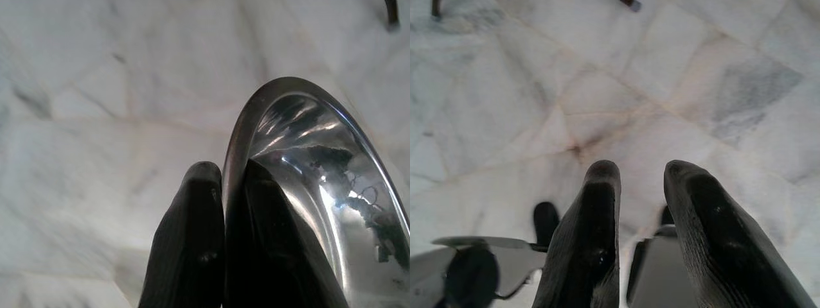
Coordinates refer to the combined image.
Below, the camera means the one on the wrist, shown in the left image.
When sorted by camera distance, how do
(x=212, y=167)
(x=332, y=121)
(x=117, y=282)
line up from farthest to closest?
1. (x=117, y=282)
2. (x=332, y=121)
3. (x=212, y=167)

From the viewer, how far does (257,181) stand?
75 millimetres

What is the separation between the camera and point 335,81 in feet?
2.40

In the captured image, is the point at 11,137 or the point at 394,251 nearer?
the point at 394,251

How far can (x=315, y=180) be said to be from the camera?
17.7 centimetres

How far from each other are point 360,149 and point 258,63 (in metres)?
0.60

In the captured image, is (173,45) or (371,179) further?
(173,45)

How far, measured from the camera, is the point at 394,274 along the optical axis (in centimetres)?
16.7

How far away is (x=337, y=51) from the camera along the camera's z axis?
74.1 cm

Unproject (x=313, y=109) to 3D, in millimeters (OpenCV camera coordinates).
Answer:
(61, -25, 150)

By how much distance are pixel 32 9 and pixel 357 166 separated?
0.93m

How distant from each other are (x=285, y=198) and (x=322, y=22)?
83.7 cm

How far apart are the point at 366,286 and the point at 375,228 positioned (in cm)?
3.7

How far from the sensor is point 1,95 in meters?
0.73

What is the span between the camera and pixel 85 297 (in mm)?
659

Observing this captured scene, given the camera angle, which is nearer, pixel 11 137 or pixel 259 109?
pixel 259 109

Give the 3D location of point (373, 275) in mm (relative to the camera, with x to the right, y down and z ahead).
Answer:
(107, 78, 171)

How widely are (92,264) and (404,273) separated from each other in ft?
2.19

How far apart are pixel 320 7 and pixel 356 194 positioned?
0.76m

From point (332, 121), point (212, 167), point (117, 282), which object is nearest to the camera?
point (212, 167)

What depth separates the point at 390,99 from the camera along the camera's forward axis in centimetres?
73.0

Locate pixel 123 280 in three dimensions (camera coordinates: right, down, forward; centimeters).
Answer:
(-20.0, 31.0, 65.7)

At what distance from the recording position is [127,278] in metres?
0.66
